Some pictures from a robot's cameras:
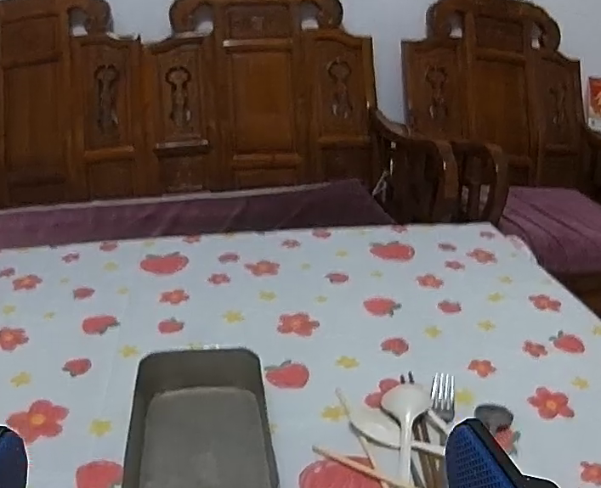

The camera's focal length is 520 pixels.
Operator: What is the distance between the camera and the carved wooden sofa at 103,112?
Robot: That's 4.8 feet.
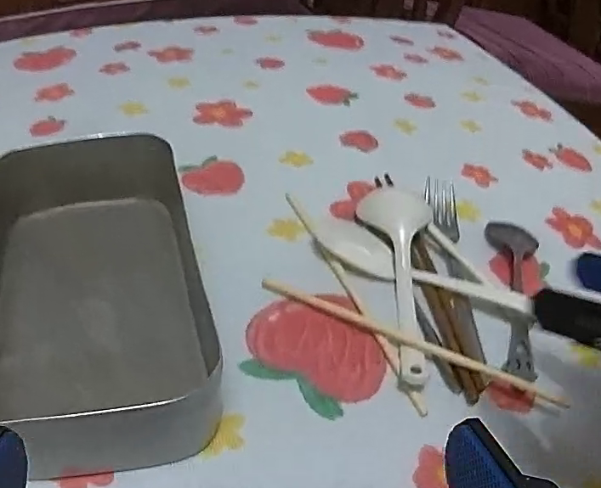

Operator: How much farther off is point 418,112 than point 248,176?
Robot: Point 418,112 is 0.4 feet farther back.
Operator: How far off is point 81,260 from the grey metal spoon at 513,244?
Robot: The distance is about 1.0 feet.
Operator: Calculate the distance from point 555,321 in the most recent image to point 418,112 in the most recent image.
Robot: My estimate is 1.2 feet.
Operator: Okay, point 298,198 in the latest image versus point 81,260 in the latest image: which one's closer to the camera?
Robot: Point 81,260 in the latest image, by the look of it.
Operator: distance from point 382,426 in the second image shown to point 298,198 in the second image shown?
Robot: 0.6 feet
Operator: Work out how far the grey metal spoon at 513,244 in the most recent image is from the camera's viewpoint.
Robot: The camera is 1.2 feet from the grey metal spoon at 513,244 in the most recent image.
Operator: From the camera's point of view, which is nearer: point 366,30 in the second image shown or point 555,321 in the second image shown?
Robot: That's point 555,321 in the second image shown.
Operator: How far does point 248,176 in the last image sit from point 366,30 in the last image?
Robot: Close to 1.5 feet.
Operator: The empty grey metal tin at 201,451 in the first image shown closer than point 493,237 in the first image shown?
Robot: yes
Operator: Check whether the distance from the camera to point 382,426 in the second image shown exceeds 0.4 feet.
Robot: yes
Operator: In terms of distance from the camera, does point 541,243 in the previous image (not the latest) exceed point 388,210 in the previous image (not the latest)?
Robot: no
